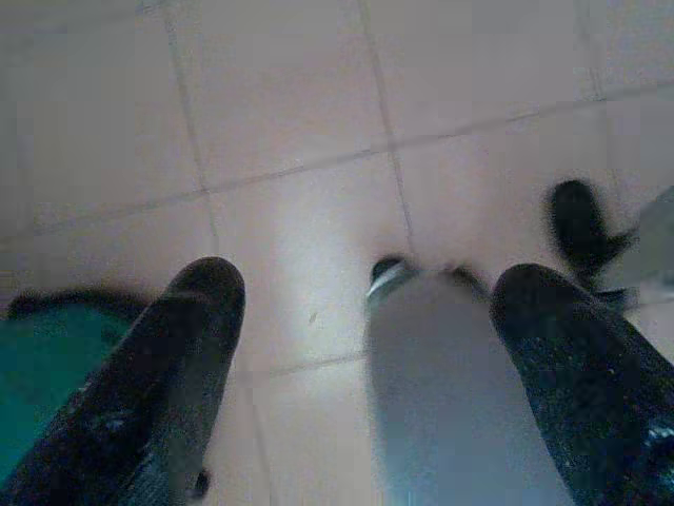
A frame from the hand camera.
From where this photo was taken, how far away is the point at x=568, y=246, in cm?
57.8
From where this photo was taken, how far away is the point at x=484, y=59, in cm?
58.1
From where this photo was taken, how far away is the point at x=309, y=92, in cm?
60.9
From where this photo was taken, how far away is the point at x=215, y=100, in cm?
62.6
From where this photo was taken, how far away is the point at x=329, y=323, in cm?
62.5
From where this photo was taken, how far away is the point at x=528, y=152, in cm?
58.3
